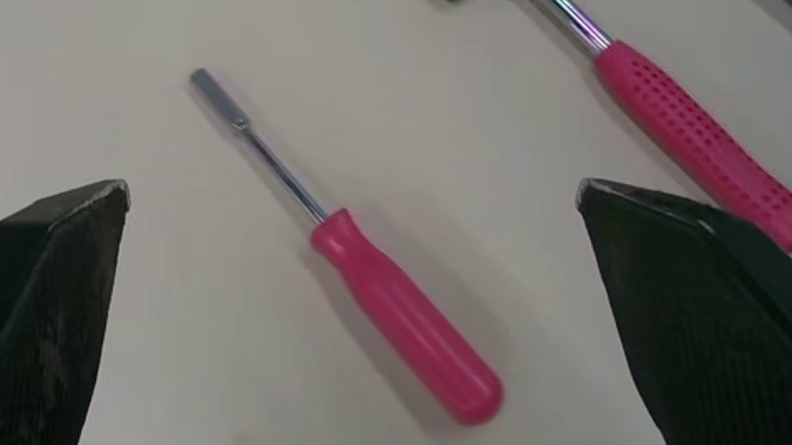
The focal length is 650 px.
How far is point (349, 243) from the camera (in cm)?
23.3
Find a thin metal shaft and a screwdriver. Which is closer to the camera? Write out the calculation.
Thin metal shaft: at (218, 98), depth: about 27.3 cm
Screwdriver: at (469, 389), depth: about 20.8 cm
Depths: 20.8 < 27.3
Answer: screwdriver
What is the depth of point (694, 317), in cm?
7.4
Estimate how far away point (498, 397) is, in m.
0.21
